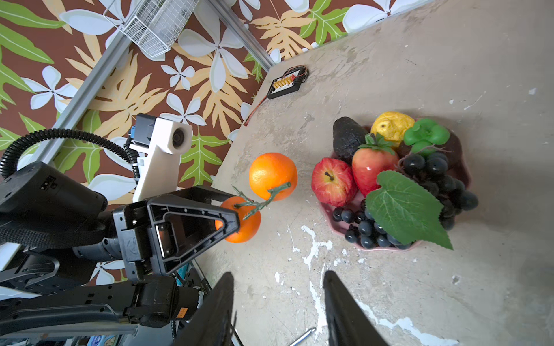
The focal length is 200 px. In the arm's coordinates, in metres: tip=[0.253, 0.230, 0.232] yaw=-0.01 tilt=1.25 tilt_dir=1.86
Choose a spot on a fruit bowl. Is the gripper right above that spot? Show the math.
Fruit bowl: pixel (458, 171)
Where the gripper would land: (401, 312)
Gap right in the image ≈ 0.113 m
Gap up in the image ≈ 0.116 m
Image right, in the arm's axes = (cos(yaw), sin(yaw)) = (cos(-0.01), sin(-0.01)) = (1.000, -0.010)
Image up, in the arm's axes = (-sin(yaw), cos(yaw)) = (0.010, 1.000)
Move = gap right · image right + gap up · image up = 0.113 · (1.000, -0.010) + 0.116 · (0.010, 1.000) = (0.114, 0.115) m
Goal = tip + move = (0.253, 0.230) + (0.114, 0.115) = (0.367, 0.345) m
Distance to move = √(0.114² + 0.115²) = 0.162 m
Lined up (within 0.02 m)? 0.162 ≥ 0.02, so no
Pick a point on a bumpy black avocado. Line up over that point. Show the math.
Bumpy black avocado: pixel (349, 132)
Where the gripper would land: (401, 312)
Gap right in the image ≈ 0.023 m (measured parallel to the ground, though from here the point appears left of the landing spot)
Gap up in the image ≈ 0.210 m
Image right, in the arm's axes = (cos(yaw), sin(yaw)) = (cos(-0.01), sin(-0.01)) = (1.000, -0.010)
Image up, in the arm's axes = (-sin(yaw), cos(yaw)) = (0.010, 1.000)
Move = gap right · image right + gap up · image up = 0.023 · (1.000, -0.010) + 0.210 · (0.010, 1.000) = (0.025, 0.210) m
Goal = tip + move = (0.253, 0.230) + (0.025, 0.210) = (0.278, 0.440) m
Distance to move = √(0.025² + 0.210²) = 0.211 m
Lined up already (within 0.02 m)? 0.211 ≥ 0.02, so no
